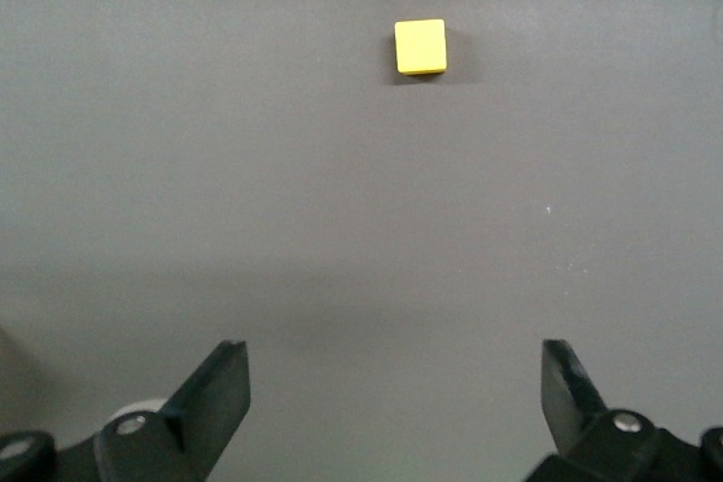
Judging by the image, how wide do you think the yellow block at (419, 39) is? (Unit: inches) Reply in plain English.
1.9 inches, roughly.

